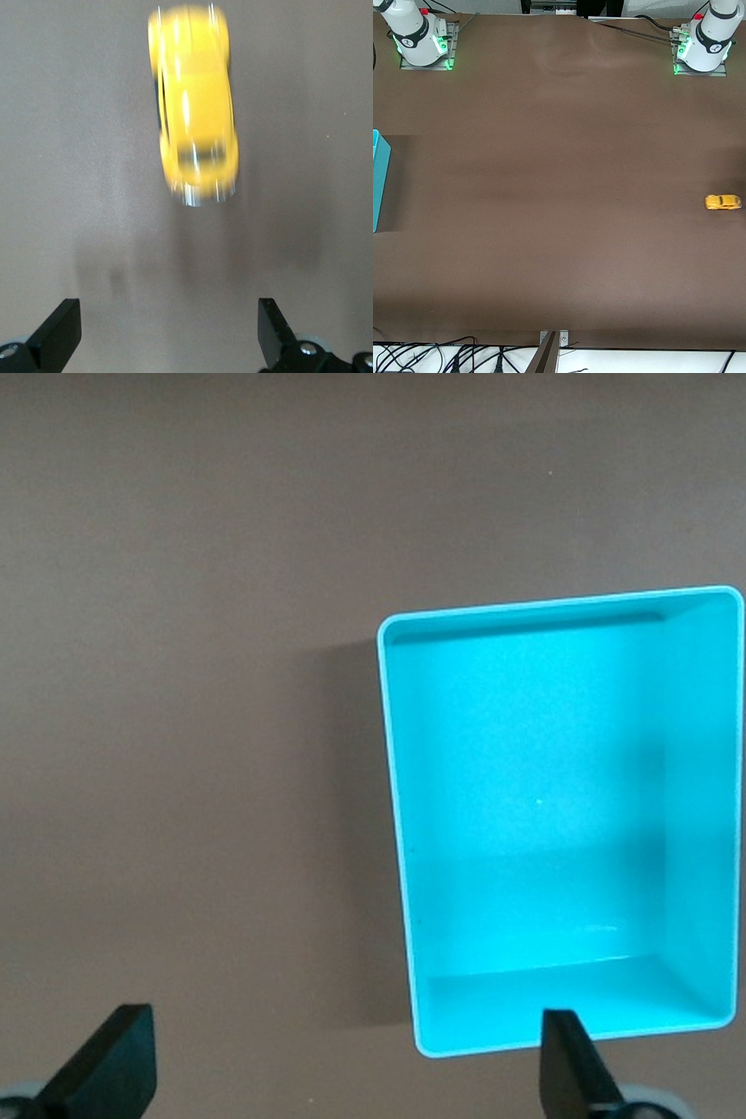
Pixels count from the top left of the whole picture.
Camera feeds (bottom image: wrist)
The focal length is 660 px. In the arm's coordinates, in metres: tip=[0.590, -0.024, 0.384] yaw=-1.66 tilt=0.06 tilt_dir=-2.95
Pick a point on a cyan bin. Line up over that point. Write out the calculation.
Cyan bin: at (399, 816)
Spot straight below the gripper: (371, 774)
Offset right in the picture: about 0.021 m
Offset up in the picture: about -0.017 m
Picture right, in the arm's axes = (cos(yaw), sin(yaw)) = (cos(-1.66), sin(-1.66)) = (-0.089, -0.996)
Picture up, in the arm's axes = (-sin(yaw), cos(yaw)) = (0.996, -0.089)
Move = offset right * picture right + offset up * picture up = 0.021 * (-0.089, -0.996) + (-0.017) * (0.996, -0.089) = (-0.019, -0.019) m
New position = tip + move = (0.590, -0.024) + (-0.019, -0.019) = (0.571, -0.043) m
Length of the move = sqrt((-0.019)^2 + (-0.019)^2) = 0.027 m
Lined up before moving (within 0.02 m)? 0.027 >= 0.02, so no
